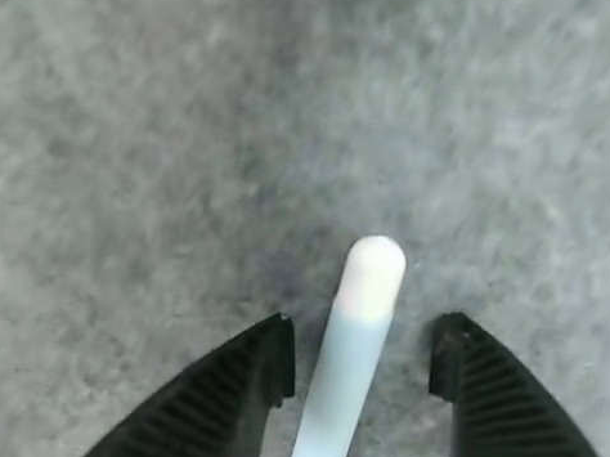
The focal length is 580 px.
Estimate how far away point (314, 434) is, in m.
0.152
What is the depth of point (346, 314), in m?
0.137
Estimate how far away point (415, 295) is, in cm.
14.2
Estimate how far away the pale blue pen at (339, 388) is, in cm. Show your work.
Physical size ≈ 1.4 cm
Endpoints: (312, 382), (365, 395)
Apparent size = √((365 − 312)² + (395 − 382)²) = 55 px
Distance = focal length × physical size ÷ apparent size = 580 × 1.4 ÷ 55 = 14.8 cm
